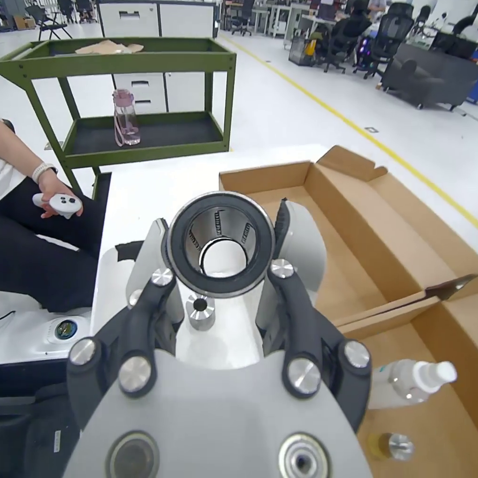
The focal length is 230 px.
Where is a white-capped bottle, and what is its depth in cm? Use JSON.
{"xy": [402, 383], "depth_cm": 19.0}
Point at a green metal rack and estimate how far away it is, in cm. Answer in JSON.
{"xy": [167, 134], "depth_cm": 105.0}
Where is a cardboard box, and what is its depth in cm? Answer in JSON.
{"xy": [381, 264], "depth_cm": 34.7}
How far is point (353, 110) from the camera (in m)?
2.416
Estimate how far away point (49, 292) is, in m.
0.527
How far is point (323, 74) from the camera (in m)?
3.408
